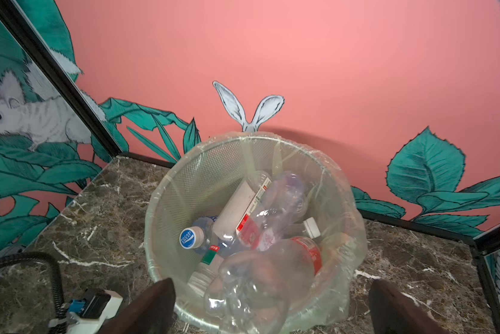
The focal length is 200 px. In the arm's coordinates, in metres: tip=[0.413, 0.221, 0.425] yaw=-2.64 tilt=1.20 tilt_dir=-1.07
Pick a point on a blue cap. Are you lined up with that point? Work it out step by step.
Blue cap: pixel (190, 238)
Going straight down, the gripper lands at: (269, 328)
Error right in the picture ~ -0.120 m
Error up in the picture ~ 0.120 m
Picture right, in the arm's axes = (cos(yaw), sin(yaw)) = (cos(-2.64), sin(-2.64)) = (-0.877, -0.481)
Picture up, in the arm's axes = (-sin(yaw), cos(yaw)) = (0.481, -0.877)
Move = error right * picture right + error up * picture up = -0.120 * (-0.877, -0.481) + 0.120 * (0.481, -0.877) = (0.163, -0.048) m
Target = tip + move = (0.413, 0.221) + (0.163, -0.048) = (0.576, 0.173) m
Length of the move = sqrt(0.163**2 + (-0.048)**2) = 0.170 m
Lined up (within 0.02 m)? 0.170 >= 0.02, so no
